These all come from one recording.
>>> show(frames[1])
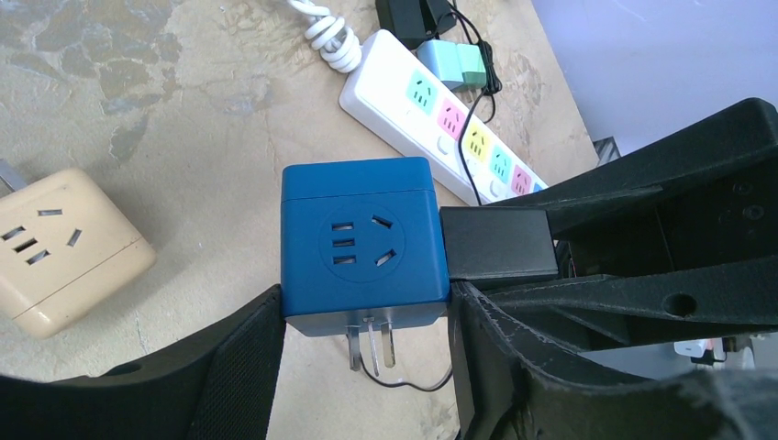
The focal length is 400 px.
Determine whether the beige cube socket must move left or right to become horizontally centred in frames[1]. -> right
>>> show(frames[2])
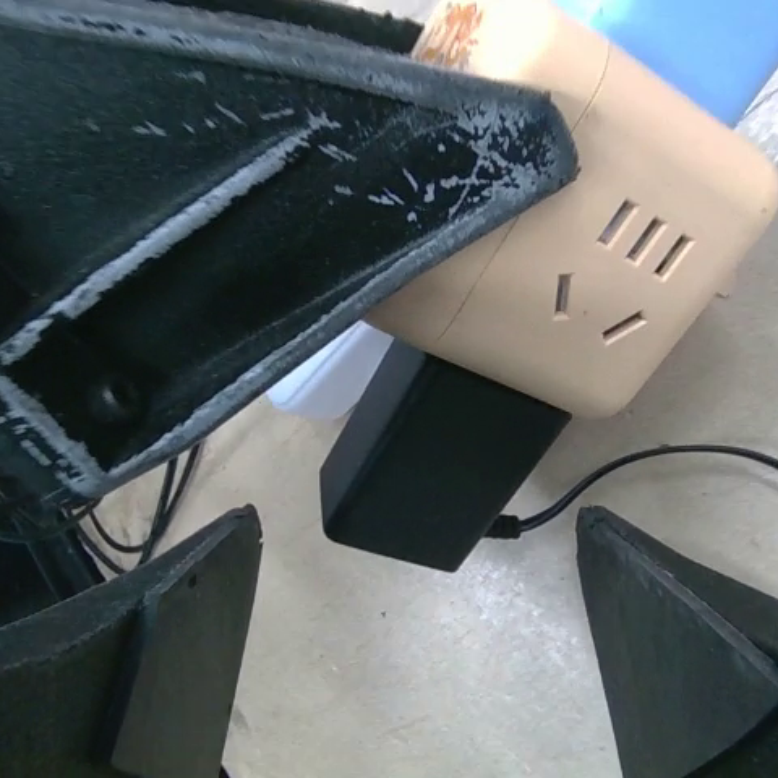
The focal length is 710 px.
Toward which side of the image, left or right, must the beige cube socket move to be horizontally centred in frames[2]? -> left
